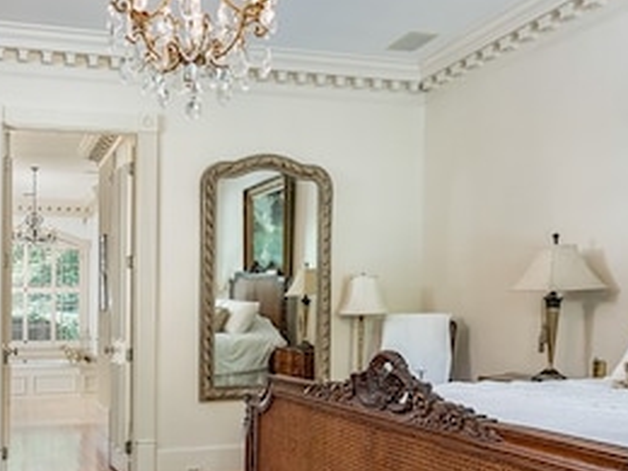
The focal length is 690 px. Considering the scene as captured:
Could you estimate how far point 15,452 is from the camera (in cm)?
493

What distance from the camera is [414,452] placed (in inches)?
66.0

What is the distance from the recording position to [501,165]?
184 inches

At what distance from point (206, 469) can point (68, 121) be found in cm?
247

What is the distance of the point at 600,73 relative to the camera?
407 cm

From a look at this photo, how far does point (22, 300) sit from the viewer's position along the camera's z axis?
30.9ft

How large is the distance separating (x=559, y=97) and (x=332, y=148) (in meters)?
1.45

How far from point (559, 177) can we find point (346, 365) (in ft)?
5.99

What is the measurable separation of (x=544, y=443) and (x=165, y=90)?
1.78 m

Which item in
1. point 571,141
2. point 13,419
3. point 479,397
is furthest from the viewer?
point 13,419

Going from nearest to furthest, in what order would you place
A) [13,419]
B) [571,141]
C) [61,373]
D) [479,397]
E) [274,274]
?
[479,397] < [571,141] < [274,274] < [13,419] < [61,373]

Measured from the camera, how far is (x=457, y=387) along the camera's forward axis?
111 inches

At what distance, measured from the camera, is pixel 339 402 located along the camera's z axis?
2025mm

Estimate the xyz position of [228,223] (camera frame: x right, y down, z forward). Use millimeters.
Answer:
(-613, -72, 4761)

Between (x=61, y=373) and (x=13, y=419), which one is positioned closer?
(x=13, y=419)

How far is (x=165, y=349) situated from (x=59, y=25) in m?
2.11

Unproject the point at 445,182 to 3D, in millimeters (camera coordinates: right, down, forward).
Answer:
(837, -326, 5151)

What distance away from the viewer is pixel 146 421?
4.29 meters

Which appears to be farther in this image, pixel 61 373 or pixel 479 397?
pixel 61 373

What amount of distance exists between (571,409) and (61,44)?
3.48 meters

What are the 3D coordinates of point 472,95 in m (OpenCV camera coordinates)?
(0.95, -0.86, 4.98)

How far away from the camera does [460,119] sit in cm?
508

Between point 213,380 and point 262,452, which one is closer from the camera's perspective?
point 262,452
